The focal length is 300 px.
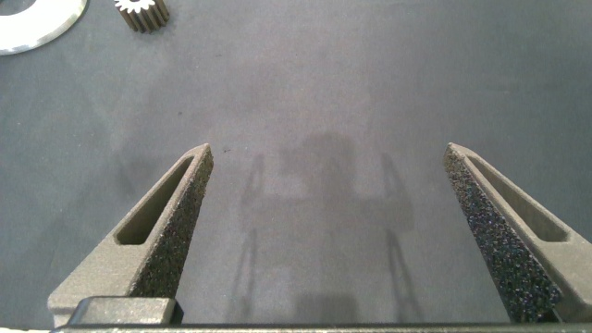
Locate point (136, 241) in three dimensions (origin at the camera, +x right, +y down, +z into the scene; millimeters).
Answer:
(-45, 21, 83)

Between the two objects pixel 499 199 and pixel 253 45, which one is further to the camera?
pixel 253 45

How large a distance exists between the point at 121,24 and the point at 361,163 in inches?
11.00

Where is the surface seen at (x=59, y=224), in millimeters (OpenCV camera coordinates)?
(-183, 44, 226)

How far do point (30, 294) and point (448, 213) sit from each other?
302mm

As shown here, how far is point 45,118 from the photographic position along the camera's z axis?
0.263 metres

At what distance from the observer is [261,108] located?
0.860 feet

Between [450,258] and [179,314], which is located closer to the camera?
[179,314]

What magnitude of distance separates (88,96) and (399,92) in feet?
0.922

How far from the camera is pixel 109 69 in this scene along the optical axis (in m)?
0.283

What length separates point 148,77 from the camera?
0.278 m

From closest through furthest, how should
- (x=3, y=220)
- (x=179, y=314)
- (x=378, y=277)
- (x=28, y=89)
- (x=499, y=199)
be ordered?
1. (x=179, y=314)
2. (x=499, y=199)
3. (x=378, y=277)
4. (x=3, y=220)
5. (x=28, y=89)

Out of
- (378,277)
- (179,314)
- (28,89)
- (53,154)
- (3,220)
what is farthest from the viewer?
(28,89)

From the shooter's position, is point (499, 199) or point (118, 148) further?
point (118, 148)

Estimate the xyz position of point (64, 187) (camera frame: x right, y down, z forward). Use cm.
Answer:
(-18.8, 1.6, 23.8)

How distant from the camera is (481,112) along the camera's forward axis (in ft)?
0.844

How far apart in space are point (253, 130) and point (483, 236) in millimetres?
193

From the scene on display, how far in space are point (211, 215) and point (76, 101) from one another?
0.564 ft

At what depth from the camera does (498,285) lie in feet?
0.288

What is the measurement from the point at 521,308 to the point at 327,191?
15.9cm

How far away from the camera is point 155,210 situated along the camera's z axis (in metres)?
0.090

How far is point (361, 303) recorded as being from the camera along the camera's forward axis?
0.659 ft

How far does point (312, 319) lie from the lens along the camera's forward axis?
0.197m
